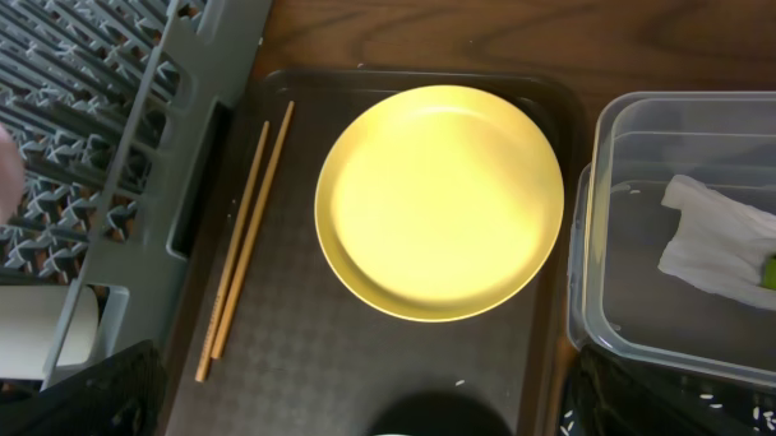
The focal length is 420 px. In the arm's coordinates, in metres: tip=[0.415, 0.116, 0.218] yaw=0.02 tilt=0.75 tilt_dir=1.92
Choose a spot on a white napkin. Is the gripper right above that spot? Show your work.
White napkin: pixel (720, 247)
Going straight down, the gripper lands at: (454, 356)
Error right in the image ≈ 0.164 m
Error up in the image ≈ 0.066 m
Image right, in the arm's axes = (cos(yaw), sin(yaw)) = (cos(0.02), sin(0.02)) = (1.000, 0.020)
Image up, in the arm's axes = (-sin(yaw), cos(yaw)) = (-0.020, 1.000)
Move = error right × image right + error up × image up = 0.164 × (1.000, 0.020) + 0.066 × (-0.020, 1.000) = (0.163, 0.069) m
New position = tip + move = (0.415, 0.116) + (0.163, 0.069) = (0.578, 0.185) m
Distance to move = √(0.163² + 0.069²) = 0.177 m
Lined up (within 0.02 m)? 0.177 ≥ 0.02, so no
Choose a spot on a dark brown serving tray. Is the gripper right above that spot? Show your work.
Dark brown serving tray: pixel (323, 363)
Going straight down, the gripper lands at: (454, 356)
Error right in the image ≈ -0.101 m
Error up in the image ≈ -0.007 m
Image right, in the arm's axes = (cos(yaw), sin(yaw)) = (cos(0.02), sin(0.02)) = (1.000, 0.020)
Image up, in the arm's axes = (-sin(yaw), cos(yaw)) = (-0.020, 1.000)
Move = error right × image right + error up × image up = -0.101 × (1.000, 0.020) + (-0.007) × (-0.020, 1.000) = (-0.101, -0.009) m
New position = tip + move = (0.415, 0.116) + (-0.101, -0.009) = (0.314, 0.107) m
Distance to move = √((-0.101)² + (-0.009)²) = 0.101 m
Lined up (within 0.02 m)? 0.101 ≥ 0.02, so no
